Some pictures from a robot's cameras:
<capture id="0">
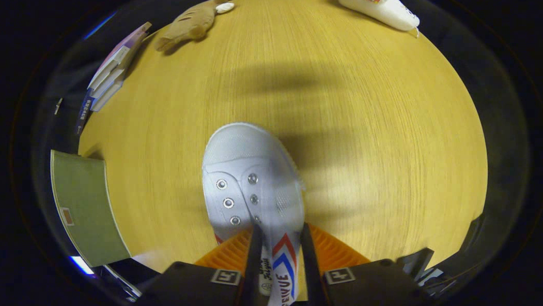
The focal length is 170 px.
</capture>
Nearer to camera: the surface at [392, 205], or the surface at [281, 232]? The surface at [281, 232].
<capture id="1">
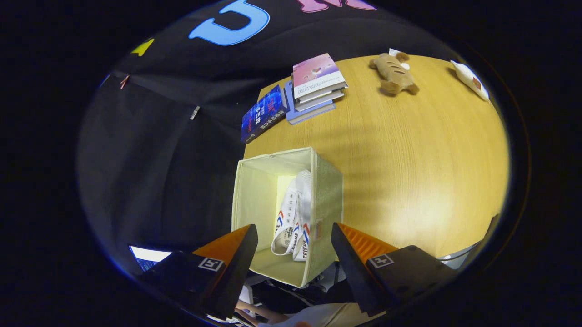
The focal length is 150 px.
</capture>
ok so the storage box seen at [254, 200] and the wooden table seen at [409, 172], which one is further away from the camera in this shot The storage box.
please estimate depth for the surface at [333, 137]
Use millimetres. 404mm.
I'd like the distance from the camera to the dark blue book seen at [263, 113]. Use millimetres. 521mm.
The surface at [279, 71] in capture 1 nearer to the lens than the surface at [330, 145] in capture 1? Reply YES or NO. NO.
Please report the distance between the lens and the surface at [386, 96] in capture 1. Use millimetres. 319mm.
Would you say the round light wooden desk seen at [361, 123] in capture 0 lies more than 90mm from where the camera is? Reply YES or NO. YES.
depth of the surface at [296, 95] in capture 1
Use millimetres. 391mm.
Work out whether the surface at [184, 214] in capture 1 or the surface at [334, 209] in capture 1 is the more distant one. The surface at [184, 214] in capture 1.
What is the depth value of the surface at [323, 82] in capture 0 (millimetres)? 179mm.
